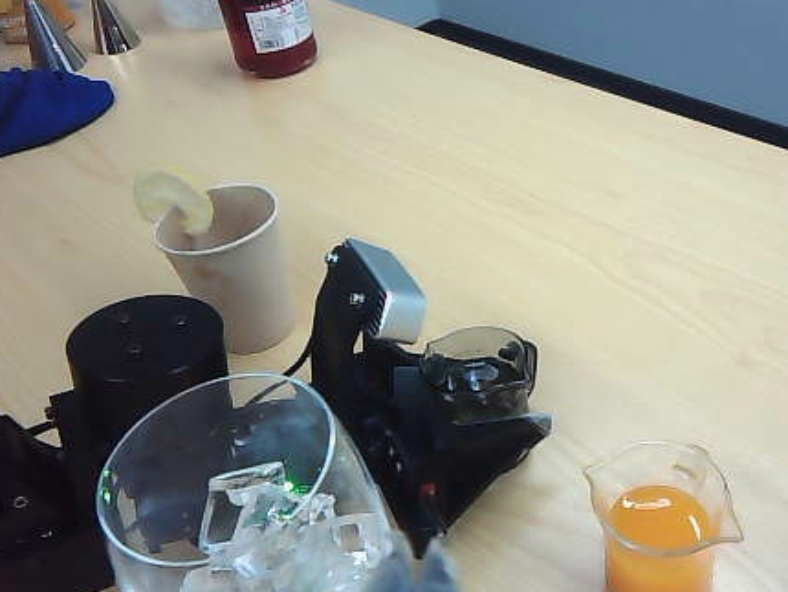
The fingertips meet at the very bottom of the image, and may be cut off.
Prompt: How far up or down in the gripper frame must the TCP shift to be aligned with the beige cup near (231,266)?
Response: 19.3 cm down.

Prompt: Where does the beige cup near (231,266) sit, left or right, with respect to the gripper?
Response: Left.

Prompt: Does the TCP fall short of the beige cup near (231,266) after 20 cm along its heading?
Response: Yes.

